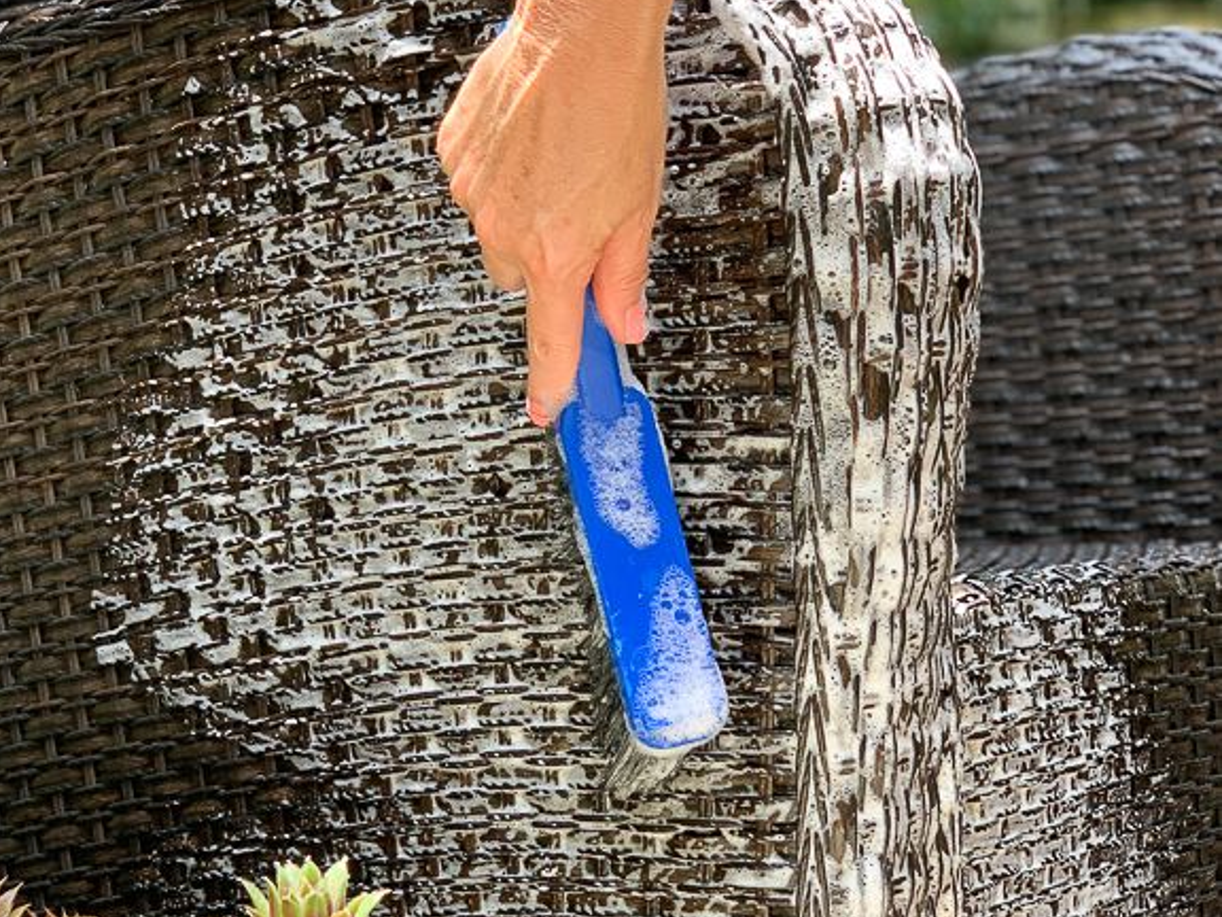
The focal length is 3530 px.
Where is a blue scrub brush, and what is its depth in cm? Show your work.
Position in the image: (637, 569)
Edge pixels: (503, 22), (669, 773)
Apparent span = sqrt((669 - 503)**2 + (773 - 22)**2) = 769 px
Physical span ~ 29.3 cm
Distance = focal length * physical span / apparent span = 3530 * 29.3 / 769 = 134.5 cm
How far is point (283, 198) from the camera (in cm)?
142.9
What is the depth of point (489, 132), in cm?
131.8
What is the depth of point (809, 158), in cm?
131.0
